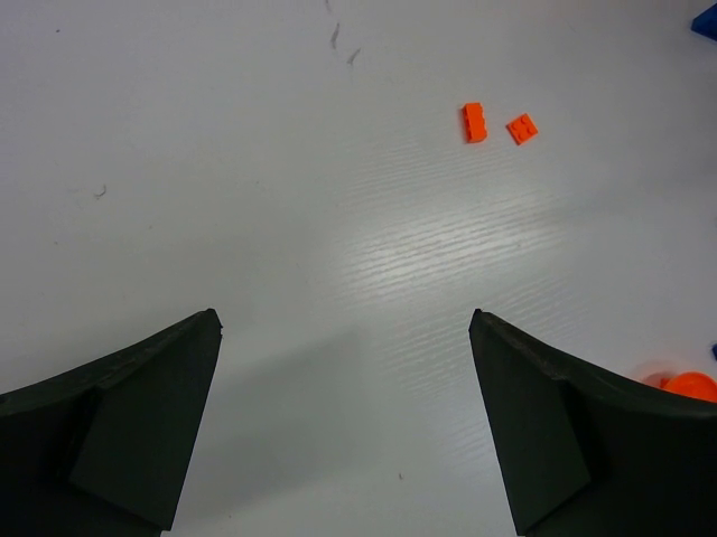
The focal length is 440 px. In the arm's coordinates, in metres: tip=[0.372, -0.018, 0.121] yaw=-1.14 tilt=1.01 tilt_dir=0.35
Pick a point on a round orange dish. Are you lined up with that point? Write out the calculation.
Round orange dish: pixel (692, 385)
Spot straight below the gripper: (326, 326)
Error right in the picture ≈ 0.235 m
Error up in the picture ≈ -0.039 m
Picture right, in the arm's axes = (cos(yaw), sin(yaw)) = (cos(-1.14), sin(-1.14)) = (0.418, -0.909)
Picture up, in the arm's axes = (-sin(yaw), cos(yaw)) = (0.909, 0.418)
Move = error right × picture right + error up × picture up = 0.235 × (0.418, -0.909) + (-0.039) × (0.909, 0.418) = (0.063, -0.230) m
New position = tip + move = (0.372, -0.018) + (0.063, -0.230) = (0.435, -0.248) m
Length of the move = √(0.063² + (-0.230)²) = 0.238 m
Lined up (within 0.02 m)? 0.238 ≥ 0.02, so no
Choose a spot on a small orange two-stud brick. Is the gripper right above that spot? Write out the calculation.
Small orange two-stud brick: pixel (521, 128)
Spot straight below the gripper: (326, 326)
Error right in the picture ≈ 0.128 m
Error up in the picture ≈ 0.129 m
Picture right, in the arm's axes = (cos(yaw), sin(yaw)) = (cos(-1.14), sin(-1.14)) = (0.418, -0.909)
Picture up, in the arm's axes = (-sin(yaw), cos(yaw)) = (0.909, 0.418)
Move = error right × picture right + error up × picture up = 0.128 × (0.418, -0.909) + 0.129 × (0.909, 0.418) = (0.171, -0.062) m
New position = tip + move = (0.372, -0.018) + (0.171, -0.062) = (0.543, -0.080) m
Length of the move = √(0.171² + (-0.062)²) = 0.182 m
Lined up (within 0.02 m)? 0.182 ≥ 0.02, so no
